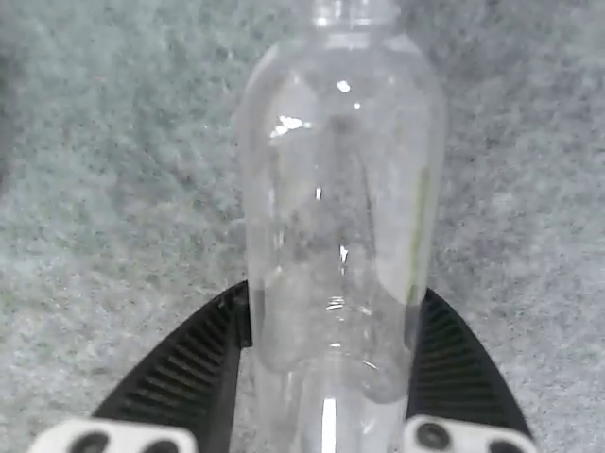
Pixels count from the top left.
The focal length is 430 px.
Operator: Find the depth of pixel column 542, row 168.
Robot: Depth: 0.140 m.
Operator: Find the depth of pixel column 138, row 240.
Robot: Depth: 0.145 m.
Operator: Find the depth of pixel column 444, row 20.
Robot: Depth: 0.125 m.
